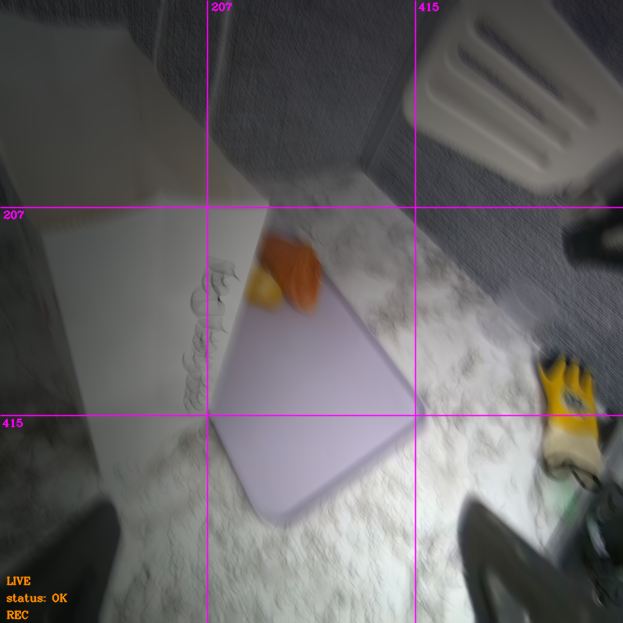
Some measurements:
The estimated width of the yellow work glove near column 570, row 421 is 7.7 cm.
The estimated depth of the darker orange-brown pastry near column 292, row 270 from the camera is 50.7 cm.
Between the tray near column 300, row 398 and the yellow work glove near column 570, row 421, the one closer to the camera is the tray.
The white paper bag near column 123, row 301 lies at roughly 18.4 cm from the camera.
